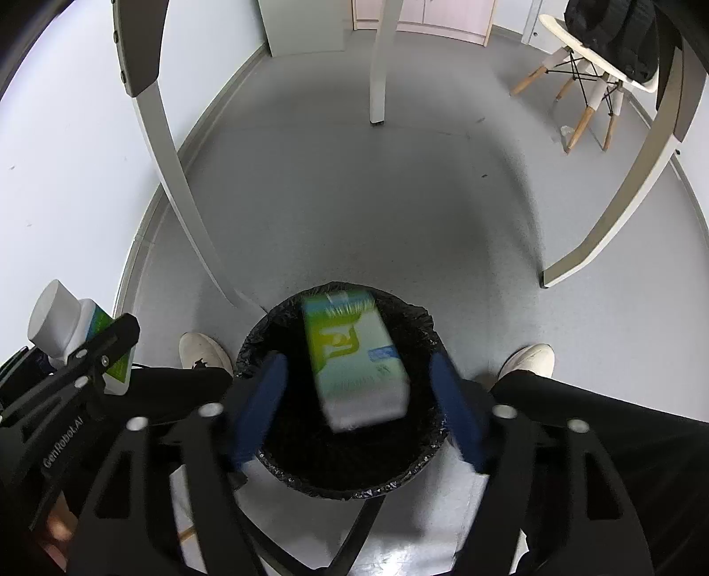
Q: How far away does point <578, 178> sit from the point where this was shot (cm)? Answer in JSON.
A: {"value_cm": 68.1}
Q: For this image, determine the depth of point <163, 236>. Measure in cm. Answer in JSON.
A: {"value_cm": 65.8}
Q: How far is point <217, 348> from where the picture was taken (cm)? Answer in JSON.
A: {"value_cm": 53.8}
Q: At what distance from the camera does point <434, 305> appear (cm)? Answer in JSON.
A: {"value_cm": 56.9}
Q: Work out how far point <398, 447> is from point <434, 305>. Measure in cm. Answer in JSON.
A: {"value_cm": 32.3}
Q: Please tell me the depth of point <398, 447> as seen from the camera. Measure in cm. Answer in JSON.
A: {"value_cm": 32.4}
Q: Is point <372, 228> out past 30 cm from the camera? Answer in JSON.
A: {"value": true}
